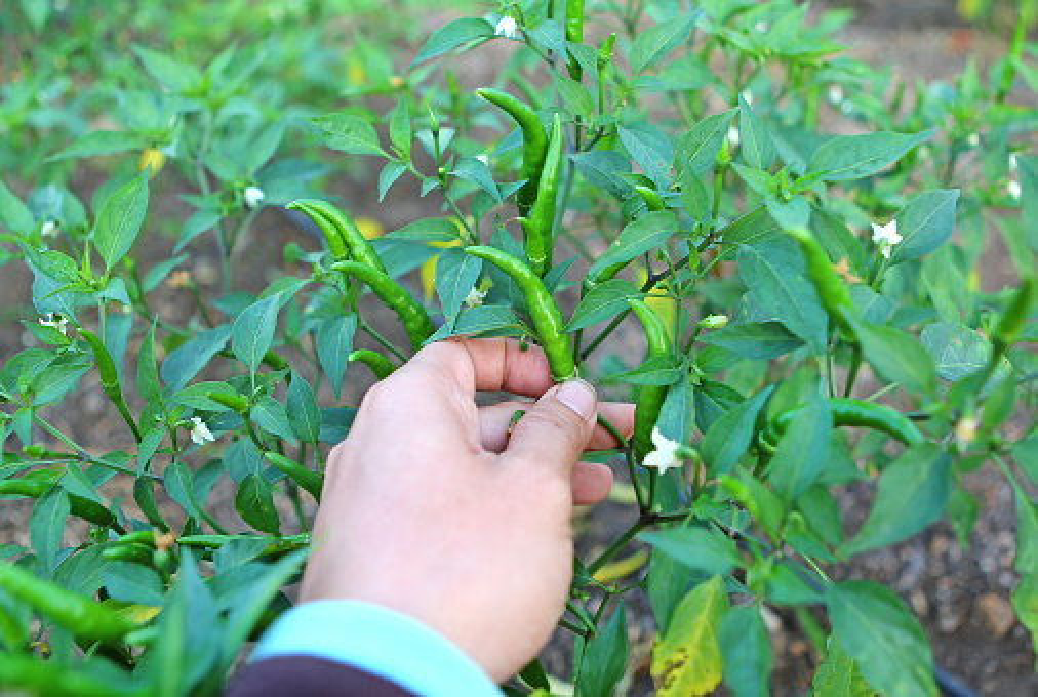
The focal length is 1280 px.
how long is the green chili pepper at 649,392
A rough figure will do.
2 inches.

